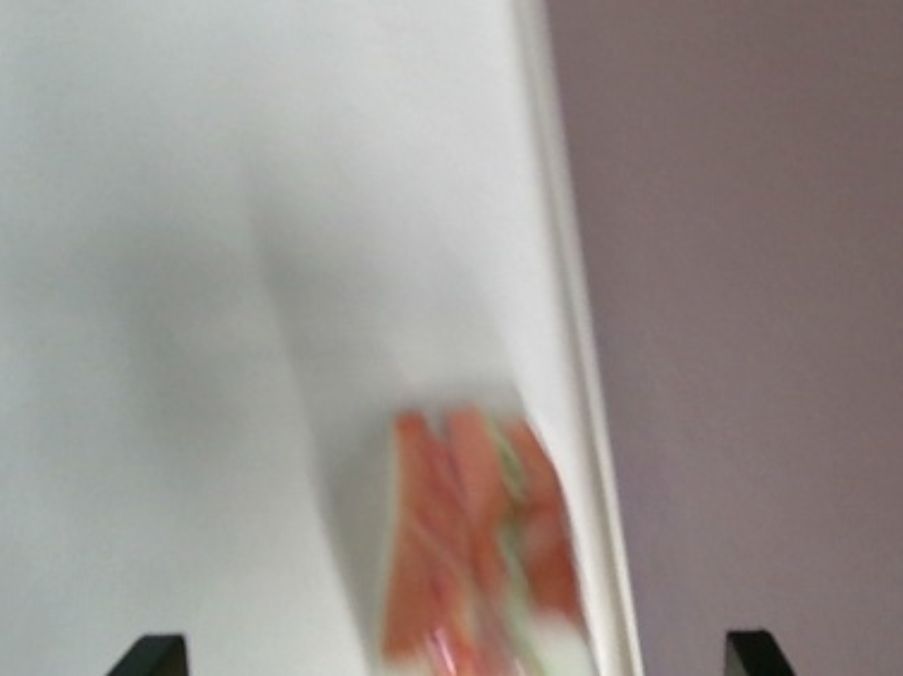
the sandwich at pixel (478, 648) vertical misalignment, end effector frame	2.2 inches down
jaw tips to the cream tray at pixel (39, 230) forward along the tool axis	5.8 inches
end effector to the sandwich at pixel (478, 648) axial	4.2 inches
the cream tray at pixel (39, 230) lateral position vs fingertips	5.8 inches to the left
